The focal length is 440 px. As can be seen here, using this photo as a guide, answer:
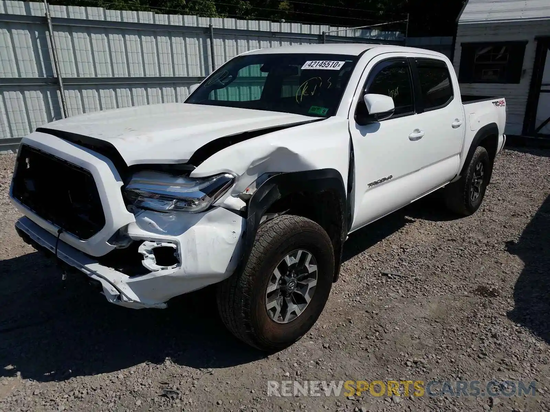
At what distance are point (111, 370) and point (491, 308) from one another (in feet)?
9.55

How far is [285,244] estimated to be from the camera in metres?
2.72

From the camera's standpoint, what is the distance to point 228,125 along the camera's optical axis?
2842mm

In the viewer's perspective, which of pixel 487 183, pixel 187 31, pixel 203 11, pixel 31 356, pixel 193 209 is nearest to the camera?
pixel 193 209

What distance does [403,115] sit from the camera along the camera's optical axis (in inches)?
156

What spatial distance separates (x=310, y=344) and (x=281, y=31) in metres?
9.33

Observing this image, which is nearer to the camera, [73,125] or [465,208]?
[73,125]

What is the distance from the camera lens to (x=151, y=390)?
2656mm

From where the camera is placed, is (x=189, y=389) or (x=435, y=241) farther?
(x=435, y=241)

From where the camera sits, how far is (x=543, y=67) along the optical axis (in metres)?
10.1

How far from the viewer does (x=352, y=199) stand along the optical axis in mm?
3375

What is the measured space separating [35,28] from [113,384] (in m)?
7.39

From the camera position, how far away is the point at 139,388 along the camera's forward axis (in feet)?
8.76

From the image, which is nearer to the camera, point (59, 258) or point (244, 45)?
point (59, 258)

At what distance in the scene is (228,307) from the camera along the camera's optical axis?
104 inches

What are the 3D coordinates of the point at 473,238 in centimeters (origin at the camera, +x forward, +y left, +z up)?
(501, -226, -37)

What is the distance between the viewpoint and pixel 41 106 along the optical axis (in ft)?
26.6

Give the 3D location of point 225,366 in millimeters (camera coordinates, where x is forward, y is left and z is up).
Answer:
(2879, 323, -1052)

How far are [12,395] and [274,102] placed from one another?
108 inches

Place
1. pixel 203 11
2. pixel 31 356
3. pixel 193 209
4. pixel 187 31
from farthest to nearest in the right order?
pixel 203 11 → pixel 187 31 → pixel 31 356 → pixel 193 209

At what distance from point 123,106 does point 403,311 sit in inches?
294

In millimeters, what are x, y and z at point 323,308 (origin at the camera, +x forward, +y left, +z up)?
(3412, -377, -798)

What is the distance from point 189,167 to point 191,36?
8.09 meters
